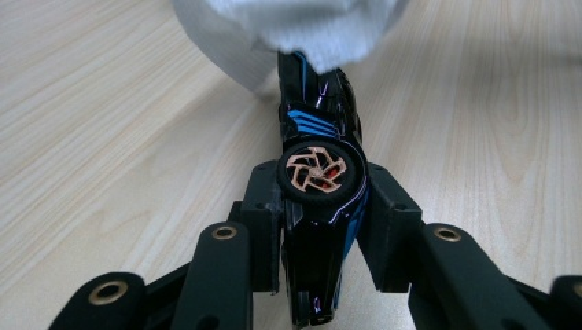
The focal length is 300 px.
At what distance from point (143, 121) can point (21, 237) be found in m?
0.09

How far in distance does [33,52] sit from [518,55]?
0.39 m

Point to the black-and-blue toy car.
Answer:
[319,206]

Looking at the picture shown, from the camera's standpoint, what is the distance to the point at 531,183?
160mm

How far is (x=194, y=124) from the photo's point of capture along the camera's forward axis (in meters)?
0.19

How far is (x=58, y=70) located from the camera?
222 millimetres

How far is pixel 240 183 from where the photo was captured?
15.9cm

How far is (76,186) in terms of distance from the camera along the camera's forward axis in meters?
0.16

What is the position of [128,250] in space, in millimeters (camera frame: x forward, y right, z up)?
(136, -75, -39)

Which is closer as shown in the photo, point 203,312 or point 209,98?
point 203,312

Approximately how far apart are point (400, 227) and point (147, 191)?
133mm

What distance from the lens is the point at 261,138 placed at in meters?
0.18

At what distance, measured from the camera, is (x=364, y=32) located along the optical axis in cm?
11.5

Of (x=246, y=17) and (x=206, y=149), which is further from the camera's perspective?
(x=206, y=149)

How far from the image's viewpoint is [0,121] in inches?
7.40

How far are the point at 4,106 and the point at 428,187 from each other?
0.890 ft

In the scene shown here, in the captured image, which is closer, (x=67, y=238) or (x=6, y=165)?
(x=67, y=238)

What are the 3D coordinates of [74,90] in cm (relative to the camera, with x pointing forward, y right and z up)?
(20.8, -15.2, 5.3)
